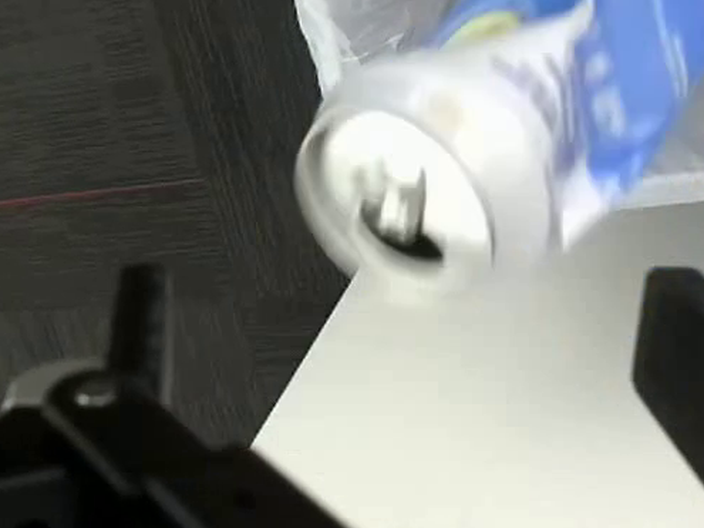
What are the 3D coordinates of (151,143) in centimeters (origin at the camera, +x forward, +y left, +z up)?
(173.1, 34.0, 20.5)

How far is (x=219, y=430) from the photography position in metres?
1.99

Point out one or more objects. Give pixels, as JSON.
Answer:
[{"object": "can", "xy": [511, 97]}]

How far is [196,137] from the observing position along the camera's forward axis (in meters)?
1.70

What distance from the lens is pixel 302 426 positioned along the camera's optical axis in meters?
1.00

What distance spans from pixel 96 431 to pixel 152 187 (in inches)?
66.89

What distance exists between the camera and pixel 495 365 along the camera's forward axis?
1012 millimetres

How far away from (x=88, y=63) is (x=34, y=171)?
25.8 centimetres

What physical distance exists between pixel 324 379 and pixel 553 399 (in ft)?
0.79

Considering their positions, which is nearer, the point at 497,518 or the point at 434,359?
the point at 497,518

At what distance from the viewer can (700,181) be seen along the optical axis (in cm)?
69.3

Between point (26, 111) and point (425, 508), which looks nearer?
point (425, 508)

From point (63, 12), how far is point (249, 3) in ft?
1.11

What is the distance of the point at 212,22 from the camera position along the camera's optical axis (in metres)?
1.59

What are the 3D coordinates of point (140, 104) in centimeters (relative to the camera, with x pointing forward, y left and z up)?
(170.0, 35.4, 26.6)

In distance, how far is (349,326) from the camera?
45.80 inches

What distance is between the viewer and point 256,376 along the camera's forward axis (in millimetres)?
1899

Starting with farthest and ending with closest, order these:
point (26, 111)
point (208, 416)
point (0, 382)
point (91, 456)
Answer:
point (0, 382) → point (208, 416) → point (26, 111) → point (91, 456)
